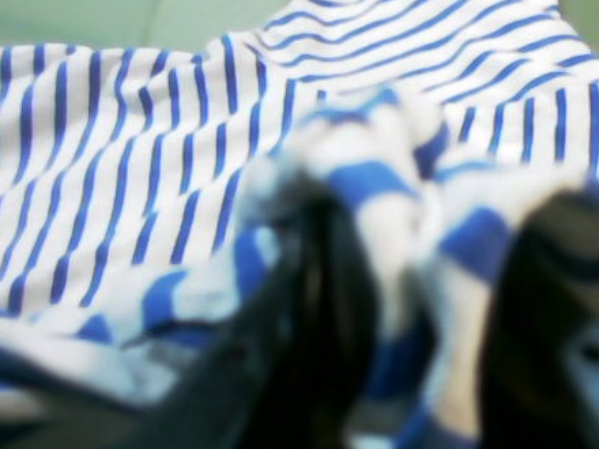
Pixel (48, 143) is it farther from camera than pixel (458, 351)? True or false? True.
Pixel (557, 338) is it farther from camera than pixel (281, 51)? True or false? False.
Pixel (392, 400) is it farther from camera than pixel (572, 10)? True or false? False.
